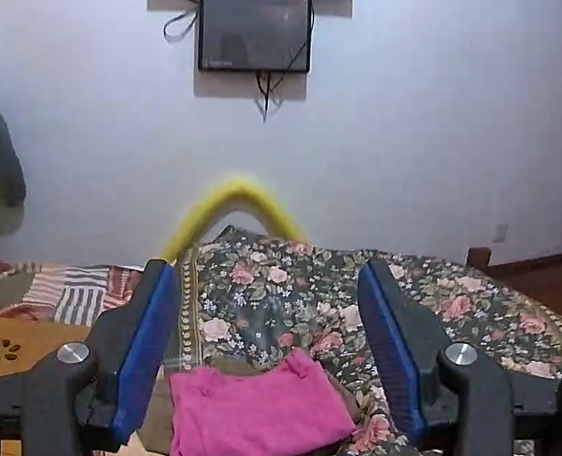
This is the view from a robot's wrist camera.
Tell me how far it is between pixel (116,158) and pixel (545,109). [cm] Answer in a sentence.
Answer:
Pixel (116,158) and pixel (545,109) are 187.0 cm apart.
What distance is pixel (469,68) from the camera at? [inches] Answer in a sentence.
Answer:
The depth of pixel (469,68) is 62.0 in.
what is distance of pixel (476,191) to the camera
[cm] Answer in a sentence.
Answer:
From where the picture was taken, pixel (476,191) is about 179.1 cm away.
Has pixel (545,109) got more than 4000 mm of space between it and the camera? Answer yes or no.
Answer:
no
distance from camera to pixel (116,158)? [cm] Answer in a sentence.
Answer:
From where the picture was taken, pixel (116,158) is about 146.3 cm away.
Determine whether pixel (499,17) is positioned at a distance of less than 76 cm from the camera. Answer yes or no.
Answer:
no
